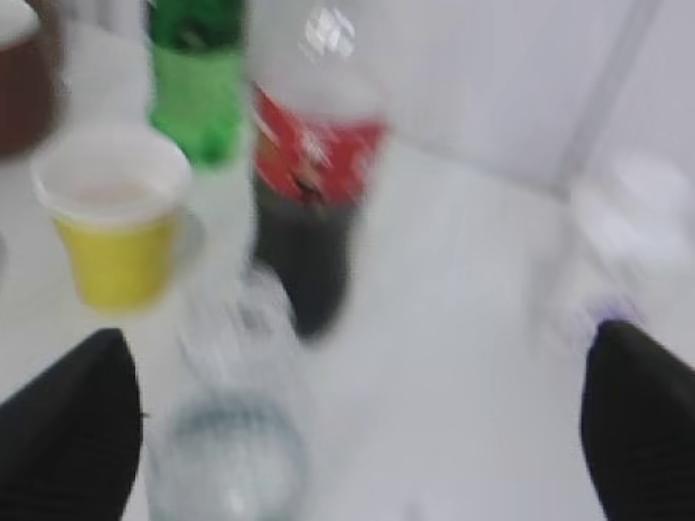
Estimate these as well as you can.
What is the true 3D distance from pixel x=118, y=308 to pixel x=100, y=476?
14.4 inches.

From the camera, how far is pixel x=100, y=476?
4.2 inches.

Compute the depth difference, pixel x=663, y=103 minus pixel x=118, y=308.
2.8 inches.

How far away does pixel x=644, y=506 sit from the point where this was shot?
4.0 inches.

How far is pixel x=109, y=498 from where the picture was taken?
4.3 inches.

